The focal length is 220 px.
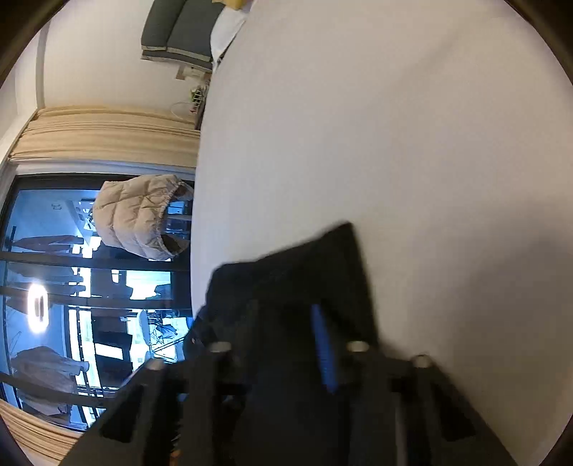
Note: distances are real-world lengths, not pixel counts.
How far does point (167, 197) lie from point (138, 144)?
2.893 feet

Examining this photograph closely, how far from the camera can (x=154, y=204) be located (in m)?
1.154

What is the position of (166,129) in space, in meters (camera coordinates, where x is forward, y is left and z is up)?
(1.615, 1.129, 1.106)

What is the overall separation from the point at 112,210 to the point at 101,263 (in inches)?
20.56

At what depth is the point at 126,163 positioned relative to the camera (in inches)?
56.07

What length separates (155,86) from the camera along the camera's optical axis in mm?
1502

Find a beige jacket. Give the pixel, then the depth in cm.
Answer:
(140, 218), 110.0 cm

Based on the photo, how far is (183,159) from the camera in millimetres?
1704

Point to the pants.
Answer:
[307, 272]

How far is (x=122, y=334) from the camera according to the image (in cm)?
199.1

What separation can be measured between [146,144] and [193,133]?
0.467m

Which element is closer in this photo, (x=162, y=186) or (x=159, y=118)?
(x=162, y=186)

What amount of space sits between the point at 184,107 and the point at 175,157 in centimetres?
71.9

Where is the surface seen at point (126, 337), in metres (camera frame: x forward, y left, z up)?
(2.008, 1.968, -1.103)

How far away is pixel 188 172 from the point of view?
68.58 inches

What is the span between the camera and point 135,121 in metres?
1.474

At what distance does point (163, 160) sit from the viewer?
1.603m

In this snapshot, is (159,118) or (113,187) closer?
(113,187)
